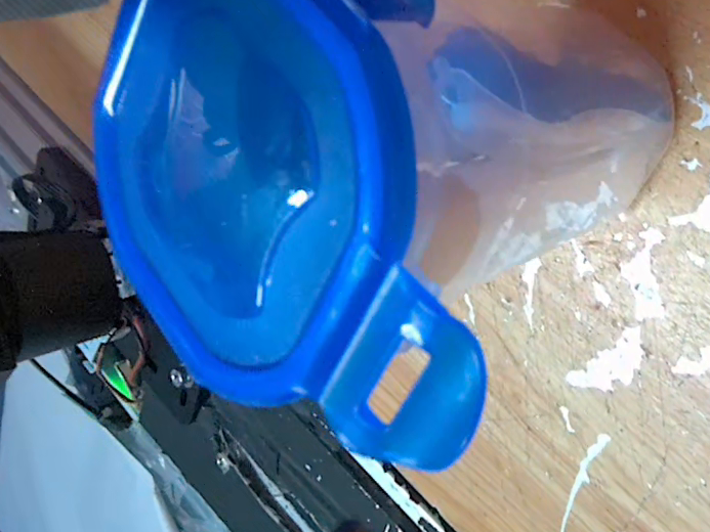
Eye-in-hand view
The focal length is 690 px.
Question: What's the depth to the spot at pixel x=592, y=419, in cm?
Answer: Estimated at 26.2 cm.

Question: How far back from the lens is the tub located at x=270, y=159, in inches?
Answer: 5.1 in or so.

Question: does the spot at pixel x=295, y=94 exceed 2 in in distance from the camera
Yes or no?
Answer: yes

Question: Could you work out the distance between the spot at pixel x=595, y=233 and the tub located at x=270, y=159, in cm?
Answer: Best guess: 15.3 cm.

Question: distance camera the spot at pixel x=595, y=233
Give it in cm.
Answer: Its depth is about 24.4 cm.

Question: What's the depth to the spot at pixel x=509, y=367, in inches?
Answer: That's 11.3 in.

